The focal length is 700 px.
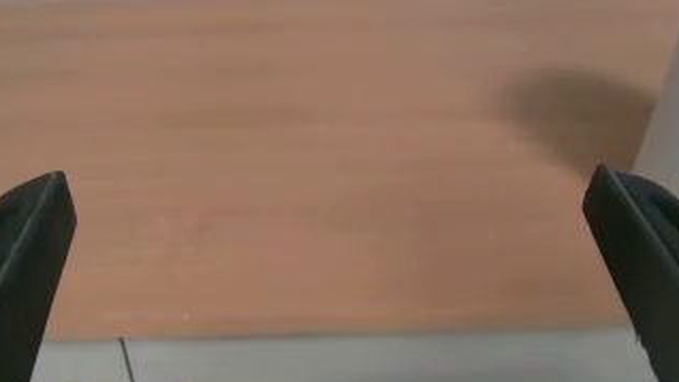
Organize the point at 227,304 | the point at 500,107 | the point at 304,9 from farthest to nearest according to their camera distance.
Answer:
1. the point at 304,9
2. the point at 500,107
3. the point at 227,304

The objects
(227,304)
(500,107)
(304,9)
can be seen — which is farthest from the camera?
(304,9)

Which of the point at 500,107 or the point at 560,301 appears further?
the point at 500,107

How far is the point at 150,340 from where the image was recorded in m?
0.455

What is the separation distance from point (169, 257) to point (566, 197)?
31.2 cm

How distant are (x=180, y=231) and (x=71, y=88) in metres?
0.278

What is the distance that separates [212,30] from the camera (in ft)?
2.713

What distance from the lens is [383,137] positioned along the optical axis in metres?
0.629

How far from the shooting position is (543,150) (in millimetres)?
619

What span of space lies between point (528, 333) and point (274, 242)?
0.190 meters

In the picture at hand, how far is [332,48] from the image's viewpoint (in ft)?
2.594

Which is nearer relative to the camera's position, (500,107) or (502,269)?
(502,269)

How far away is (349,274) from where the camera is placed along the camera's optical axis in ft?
1.571

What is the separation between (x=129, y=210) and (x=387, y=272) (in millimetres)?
209

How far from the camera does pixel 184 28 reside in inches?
32.76

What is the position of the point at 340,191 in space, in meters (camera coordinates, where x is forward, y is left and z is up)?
(0.559, 0.002, -0.001)

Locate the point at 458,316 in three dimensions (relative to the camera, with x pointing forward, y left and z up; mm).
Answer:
(457, -75, -83)

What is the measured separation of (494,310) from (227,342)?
0.179 m

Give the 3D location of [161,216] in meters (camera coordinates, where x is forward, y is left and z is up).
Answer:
(0.525, 0.140, -0.020)

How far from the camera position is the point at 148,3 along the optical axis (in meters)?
0.904

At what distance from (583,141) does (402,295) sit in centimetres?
26.7

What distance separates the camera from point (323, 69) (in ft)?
2.438
